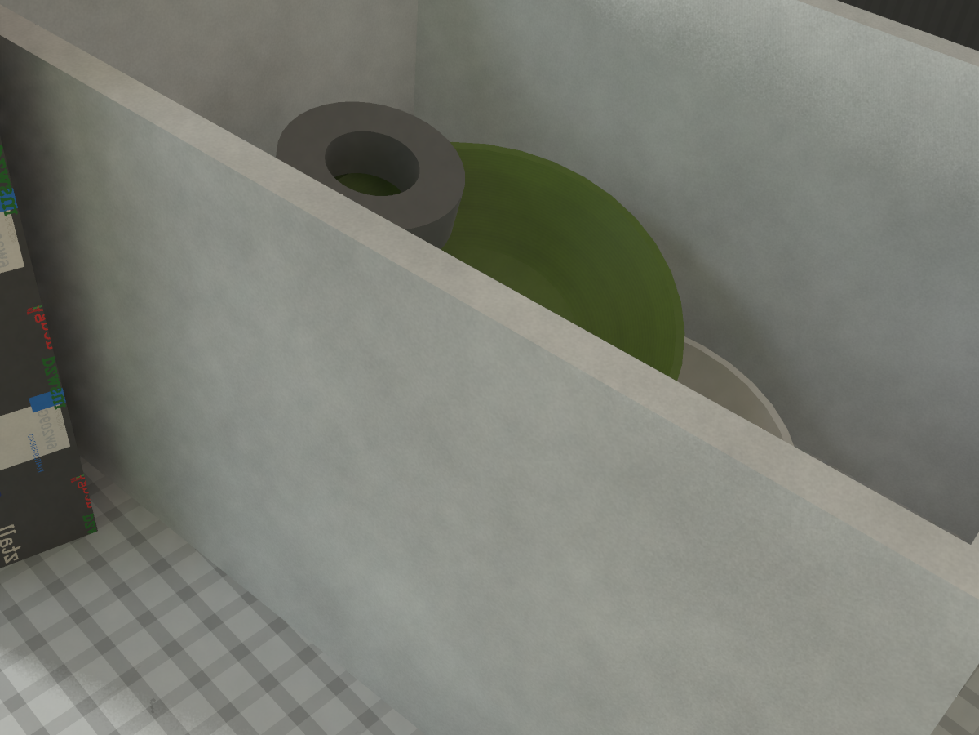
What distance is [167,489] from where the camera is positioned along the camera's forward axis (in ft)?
1.211

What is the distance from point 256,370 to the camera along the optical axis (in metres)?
0.289

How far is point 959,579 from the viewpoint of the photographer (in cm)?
17.9

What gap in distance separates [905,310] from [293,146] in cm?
21.4

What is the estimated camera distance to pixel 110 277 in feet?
1.039

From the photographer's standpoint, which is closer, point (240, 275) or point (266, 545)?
point (240, 275)

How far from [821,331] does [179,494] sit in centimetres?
23.4

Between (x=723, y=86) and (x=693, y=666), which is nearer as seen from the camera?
(x=693, y=666)

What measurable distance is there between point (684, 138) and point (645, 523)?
0.216 m

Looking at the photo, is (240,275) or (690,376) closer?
(240,275)

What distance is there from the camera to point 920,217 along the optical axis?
0.356 metres

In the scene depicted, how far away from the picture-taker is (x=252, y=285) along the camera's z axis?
269mm

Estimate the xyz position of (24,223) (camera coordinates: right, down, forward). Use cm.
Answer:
(-14.2, -4.4, 33.6)

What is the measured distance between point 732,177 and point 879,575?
232 mm

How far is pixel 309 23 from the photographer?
40.4cm

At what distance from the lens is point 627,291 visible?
1.283 ft

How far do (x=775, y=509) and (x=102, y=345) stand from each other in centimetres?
23.0

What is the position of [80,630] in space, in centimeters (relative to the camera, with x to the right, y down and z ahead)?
(-13.1, 8.4, 35.2)

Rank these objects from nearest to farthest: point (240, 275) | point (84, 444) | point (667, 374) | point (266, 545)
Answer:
point (240, 275) → point (266, 545) → point (667, 374) → point (84, 444)

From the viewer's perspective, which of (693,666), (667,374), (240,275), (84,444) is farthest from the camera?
(84,444)

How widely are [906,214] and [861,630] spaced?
201mm

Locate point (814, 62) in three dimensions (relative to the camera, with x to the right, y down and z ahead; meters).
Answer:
(0.104, -0.098, 0.352)

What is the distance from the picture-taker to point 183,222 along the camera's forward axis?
275mm
